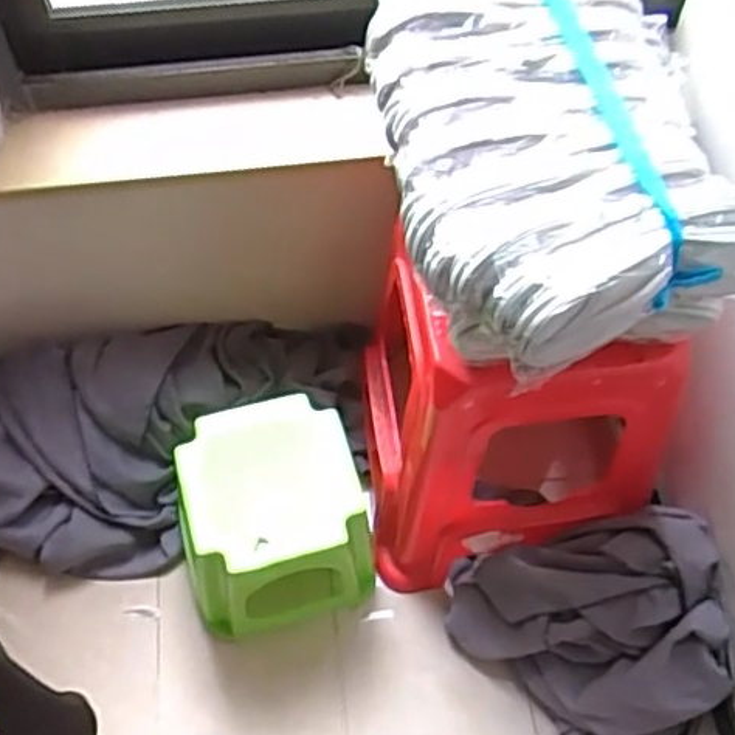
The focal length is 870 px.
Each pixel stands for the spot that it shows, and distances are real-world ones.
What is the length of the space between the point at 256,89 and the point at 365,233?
9.28 inches

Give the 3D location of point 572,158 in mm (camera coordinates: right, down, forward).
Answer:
(191, -194, 810)

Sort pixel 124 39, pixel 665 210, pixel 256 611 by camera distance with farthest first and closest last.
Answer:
pixel 256 611, pixel 124 39, pixel 665 210

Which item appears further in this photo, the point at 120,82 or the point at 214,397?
the point at 214,397

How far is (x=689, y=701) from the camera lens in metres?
1.109

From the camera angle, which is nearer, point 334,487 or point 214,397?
point 334,487

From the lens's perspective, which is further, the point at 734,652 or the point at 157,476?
the point at 157,476

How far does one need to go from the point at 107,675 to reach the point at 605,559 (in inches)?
28.92

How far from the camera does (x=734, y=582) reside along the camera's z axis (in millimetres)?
1136

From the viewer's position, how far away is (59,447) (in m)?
1.294

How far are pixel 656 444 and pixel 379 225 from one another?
459 mm

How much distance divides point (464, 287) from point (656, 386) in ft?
1.031

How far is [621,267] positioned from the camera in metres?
0.738

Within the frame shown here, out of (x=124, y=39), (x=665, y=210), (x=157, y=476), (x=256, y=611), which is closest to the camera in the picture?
(x=665, y=210)

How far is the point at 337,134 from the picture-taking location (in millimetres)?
1106

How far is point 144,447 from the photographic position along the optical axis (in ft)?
4.320

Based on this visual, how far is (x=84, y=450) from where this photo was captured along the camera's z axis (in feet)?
4.242

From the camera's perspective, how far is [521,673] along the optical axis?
46.71 inches

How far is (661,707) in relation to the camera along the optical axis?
1.125 meters

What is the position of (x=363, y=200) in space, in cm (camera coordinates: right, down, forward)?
(-0.5, -21.7, 113.7)

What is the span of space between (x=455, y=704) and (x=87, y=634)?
21.59 inches

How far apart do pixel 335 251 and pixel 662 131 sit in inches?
21.00

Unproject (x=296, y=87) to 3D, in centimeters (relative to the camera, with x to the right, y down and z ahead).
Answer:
(-9.1, -36.2, 112.7)
